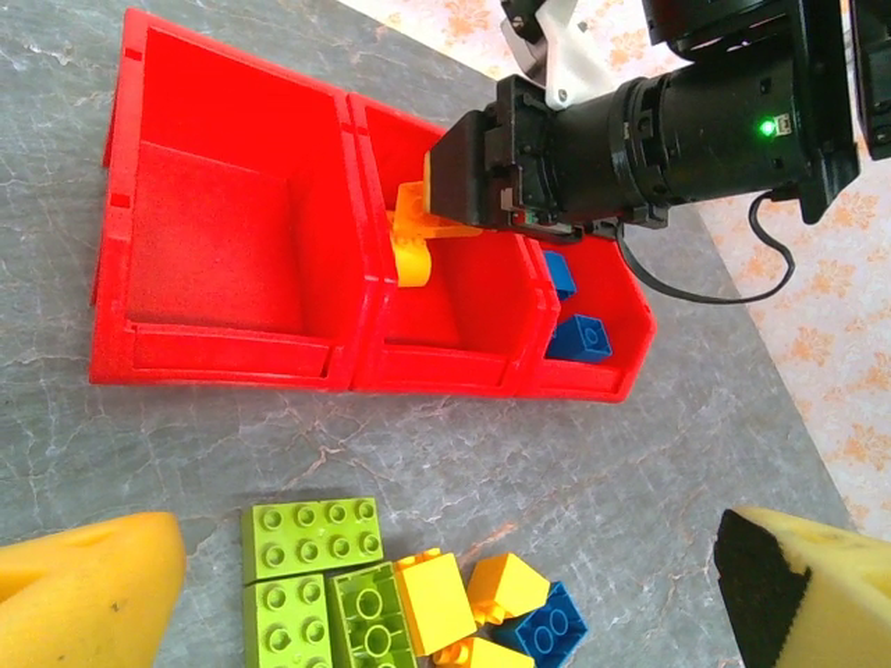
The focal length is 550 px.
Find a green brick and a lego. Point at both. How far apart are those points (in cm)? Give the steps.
Green brick: at (288, 539), depth ≈ 25.0 cm
Lego: at (369, 626), depth ≈ 25.0 cm
Offset in the image plane ≈ 5.5 cm
Depth offset = 25.0 - 25.0 = 0.0 cm
Total distance = √(offset in the image plane² + depth offset²) = √(5.5² + 0.0²) = 5.5 cm
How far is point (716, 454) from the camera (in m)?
0.533
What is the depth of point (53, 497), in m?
0.224
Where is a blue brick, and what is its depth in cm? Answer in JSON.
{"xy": [546, 633], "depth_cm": 30.5}
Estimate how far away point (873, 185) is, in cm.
70.1
